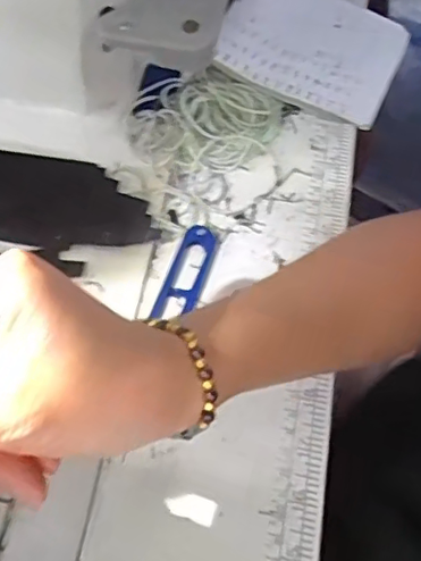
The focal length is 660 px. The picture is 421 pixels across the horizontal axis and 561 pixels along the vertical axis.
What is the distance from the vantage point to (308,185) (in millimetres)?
425

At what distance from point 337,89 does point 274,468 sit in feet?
0.821

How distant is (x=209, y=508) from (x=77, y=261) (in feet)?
0.508

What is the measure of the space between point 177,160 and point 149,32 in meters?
0.100

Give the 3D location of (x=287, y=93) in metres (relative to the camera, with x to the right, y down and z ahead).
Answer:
(0.054, -0.130, 0.446)

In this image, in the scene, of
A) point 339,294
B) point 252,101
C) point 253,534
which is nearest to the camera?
point 339,294

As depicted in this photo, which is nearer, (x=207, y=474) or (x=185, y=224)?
(x=207, y=474)

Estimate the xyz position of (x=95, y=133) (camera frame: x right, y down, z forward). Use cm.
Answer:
(-7.8, -10.0, 43.3)

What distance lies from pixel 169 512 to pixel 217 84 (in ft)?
0.883

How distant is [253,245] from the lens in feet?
1.354

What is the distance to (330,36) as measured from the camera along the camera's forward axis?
46.3 cm

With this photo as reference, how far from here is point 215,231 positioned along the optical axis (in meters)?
0.415

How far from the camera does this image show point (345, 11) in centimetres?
47.0

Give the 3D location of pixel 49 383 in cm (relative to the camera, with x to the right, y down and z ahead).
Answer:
(-5.0, 3.1, 20.8)

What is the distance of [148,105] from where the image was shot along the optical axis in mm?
448

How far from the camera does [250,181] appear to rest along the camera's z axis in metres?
0.428

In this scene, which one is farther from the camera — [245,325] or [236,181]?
[236,181]

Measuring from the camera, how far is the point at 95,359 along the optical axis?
217 millimetres

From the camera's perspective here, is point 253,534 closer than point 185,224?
Yes

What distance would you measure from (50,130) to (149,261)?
0.115 meters

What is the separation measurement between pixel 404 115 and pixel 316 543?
525mm

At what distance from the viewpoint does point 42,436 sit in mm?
208

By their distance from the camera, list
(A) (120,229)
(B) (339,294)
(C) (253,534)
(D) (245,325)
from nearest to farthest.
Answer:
(D) (245,325) < (B) (339,294) < (C) (253,534) < (A) (120,229)
